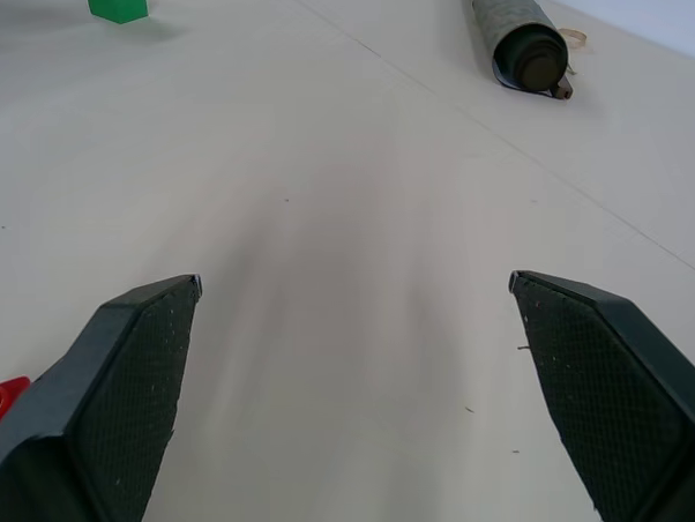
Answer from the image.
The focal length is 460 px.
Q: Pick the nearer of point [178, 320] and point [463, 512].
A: Of point [178, 320] and point [463, 512], the one in front from the camera's view is point [178, 320].
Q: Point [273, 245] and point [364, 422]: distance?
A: The 3D distance between point [273, 245] and point [364, 422] comes to 0.091 m.
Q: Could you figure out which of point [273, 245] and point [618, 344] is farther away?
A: Between point [618, 344] and point [273, 245], the one that lies farther from the camera is point [273, 245].
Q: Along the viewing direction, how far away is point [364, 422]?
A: The distance from the camera to point [364, 422] is 0.150 m.
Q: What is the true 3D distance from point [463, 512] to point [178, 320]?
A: Measured in 3D, the distance from point [463, 512] to point [178, 320] is 0.100 m.
